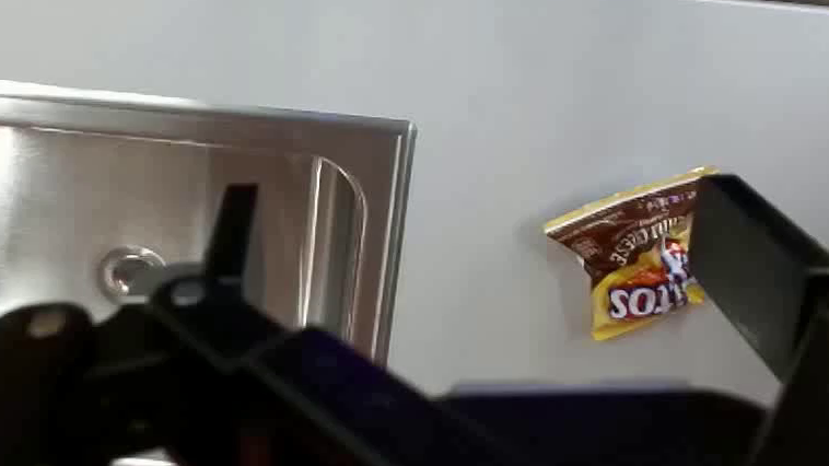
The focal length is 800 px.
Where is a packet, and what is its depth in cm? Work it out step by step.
Pixel: (628, 232)
Edges: (626, 191), (673, 311)
Size in the image = sqrt((673 - 626)^2 + (311 - 191)^2) = 129 px
Real size: about 9.9 cm
Depth = focal length * real size / size in the image = 800 * 9.9 / 129 = 61.4 cm
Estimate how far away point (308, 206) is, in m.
0.682
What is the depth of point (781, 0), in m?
0.567
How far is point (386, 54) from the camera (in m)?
0.585
